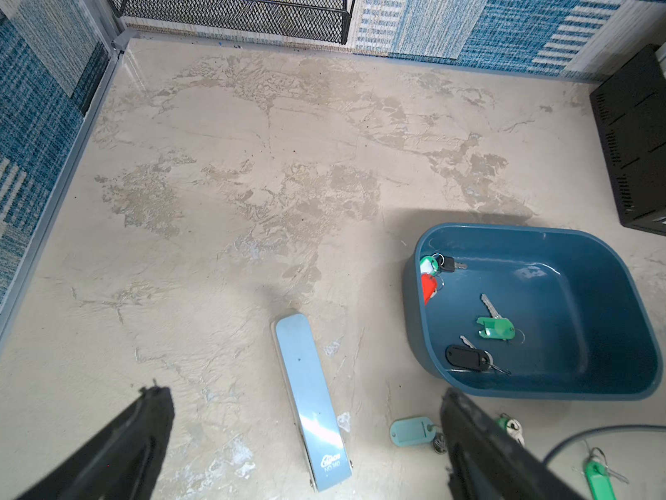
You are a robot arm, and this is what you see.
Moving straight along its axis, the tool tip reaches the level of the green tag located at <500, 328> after 0.193m.
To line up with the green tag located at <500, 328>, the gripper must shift right.
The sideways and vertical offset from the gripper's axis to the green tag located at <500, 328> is 0.233m right and 0.150m down.
